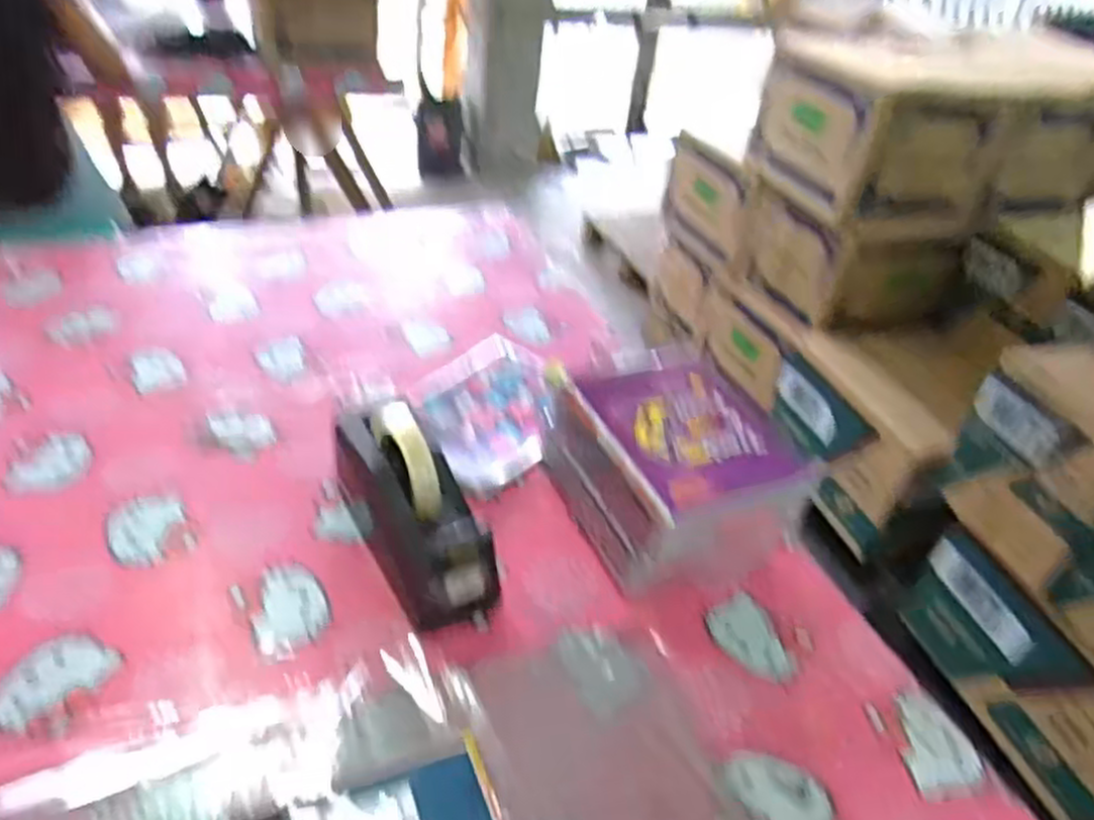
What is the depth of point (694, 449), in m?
0.690
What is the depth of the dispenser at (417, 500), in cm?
67.6
